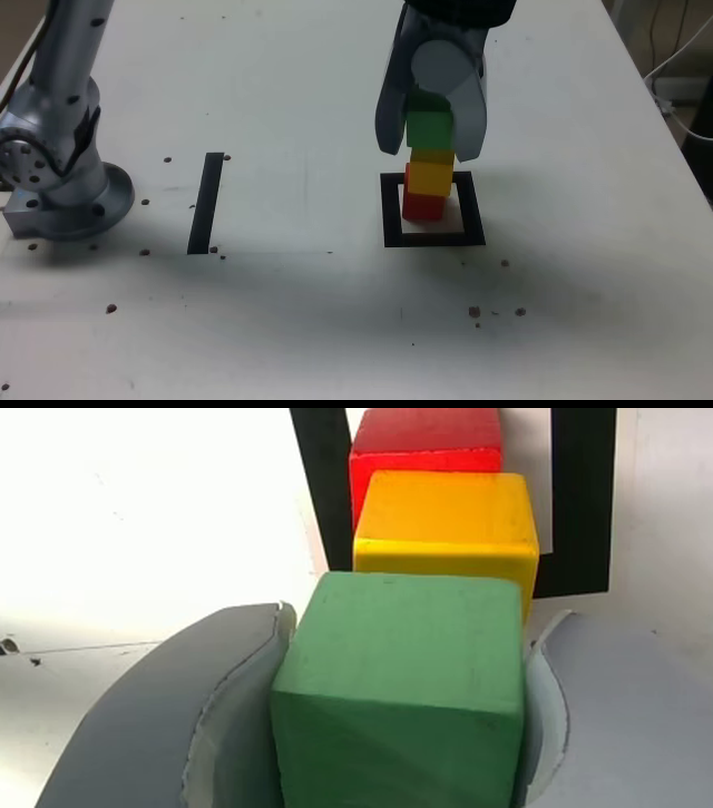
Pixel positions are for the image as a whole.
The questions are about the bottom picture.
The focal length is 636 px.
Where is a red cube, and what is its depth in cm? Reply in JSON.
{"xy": [426, 436], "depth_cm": 17.6}
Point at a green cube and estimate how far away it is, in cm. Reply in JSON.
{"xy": [401, 711], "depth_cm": 9.4}
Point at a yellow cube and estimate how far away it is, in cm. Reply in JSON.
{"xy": [447, 522], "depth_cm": 14.6}
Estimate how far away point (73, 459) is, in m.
0.235
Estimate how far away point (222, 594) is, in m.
0.259
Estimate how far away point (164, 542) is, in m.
0.249
